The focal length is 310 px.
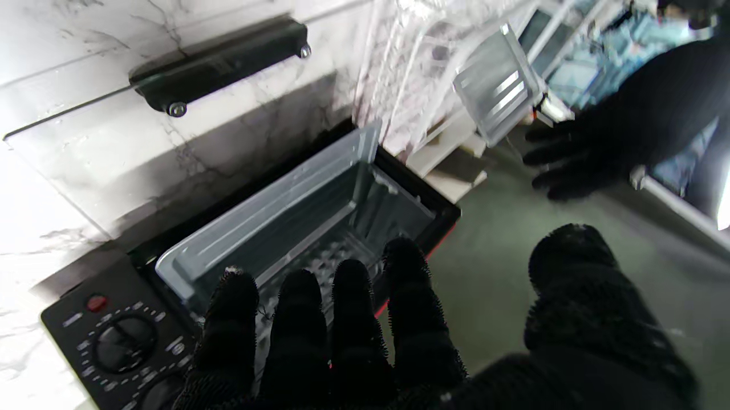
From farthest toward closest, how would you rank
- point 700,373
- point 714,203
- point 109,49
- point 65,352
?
point 714,203, point 700,373, point 65,352, point 109,49

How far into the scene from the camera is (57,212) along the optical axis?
20.3cm

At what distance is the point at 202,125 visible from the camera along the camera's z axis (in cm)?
24.4

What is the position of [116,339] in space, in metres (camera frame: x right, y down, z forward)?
(-0.170, 0.092, 0.218)

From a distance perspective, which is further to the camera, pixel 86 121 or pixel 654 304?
pixel 654 304

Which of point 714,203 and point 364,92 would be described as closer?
point 364,92

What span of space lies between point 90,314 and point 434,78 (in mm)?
557

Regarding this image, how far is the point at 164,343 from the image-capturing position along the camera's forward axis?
225 mm

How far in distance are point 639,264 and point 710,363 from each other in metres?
0.286

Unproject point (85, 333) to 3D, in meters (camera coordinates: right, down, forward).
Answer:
(-0.192, 0.088, 0.217)

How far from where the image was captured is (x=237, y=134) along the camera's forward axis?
0.919 ft

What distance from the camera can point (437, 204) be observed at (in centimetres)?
33.6

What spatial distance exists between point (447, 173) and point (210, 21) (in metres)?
0.881

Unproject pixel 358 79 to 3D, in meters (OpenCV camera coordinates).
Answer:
(0.001, -0.153, 0.369)

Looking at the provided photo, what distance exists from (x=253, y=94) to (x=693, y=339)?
1215 mm

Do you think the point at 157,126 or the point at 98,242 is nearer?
the point at 157,126

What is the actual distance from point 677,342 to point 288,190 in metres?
1.100

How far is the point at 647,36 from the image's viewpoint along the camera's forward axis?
8.296ft

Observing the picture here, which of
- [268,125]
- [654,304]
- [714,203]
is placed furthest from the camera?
[714,203]

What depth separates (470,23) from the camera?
0.502m

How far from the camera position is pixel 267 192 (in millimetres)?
239

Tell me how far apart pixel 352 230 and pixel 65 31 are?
37.8 centimetres

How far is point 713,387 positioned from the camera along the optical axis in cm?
73.0
